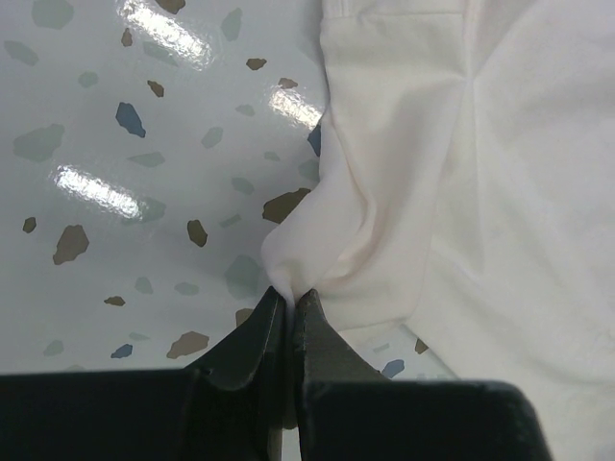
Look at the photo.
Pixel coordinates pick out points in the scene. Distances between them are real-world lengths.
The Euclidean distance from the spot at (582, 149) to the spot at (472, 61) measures 9.7 centimeters.
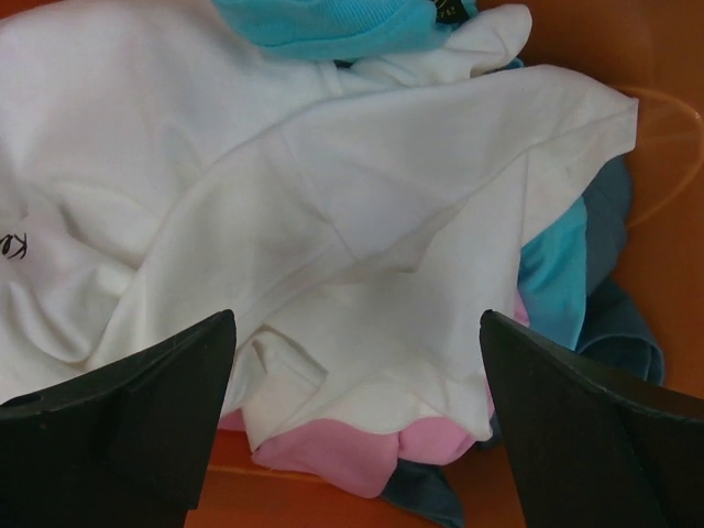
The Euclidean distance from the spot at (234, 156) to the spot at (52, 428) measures 11.4 centimeters.
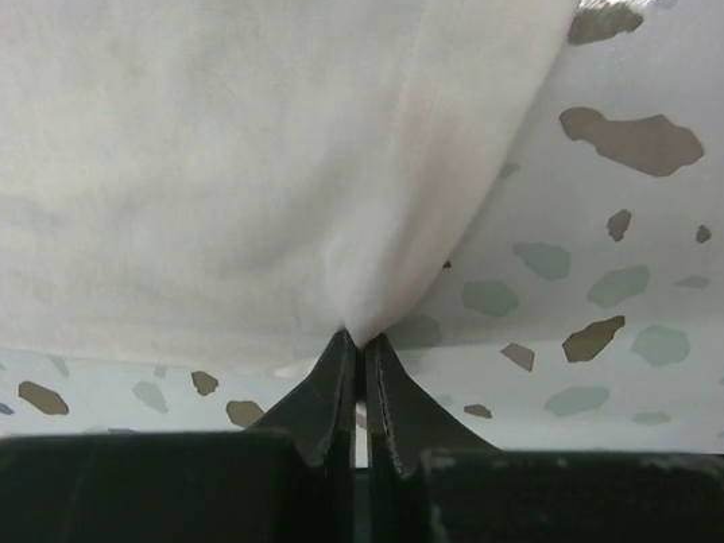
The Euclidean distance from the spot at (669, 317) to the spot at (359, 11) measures 10.9 centimeters.
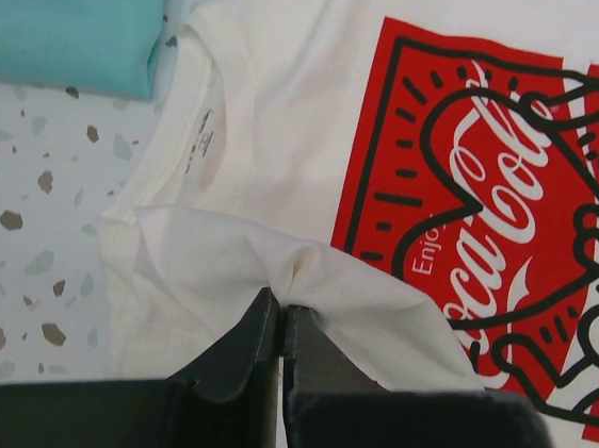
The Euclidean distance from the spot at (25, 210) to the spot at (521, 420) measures 36.2 centimeters.
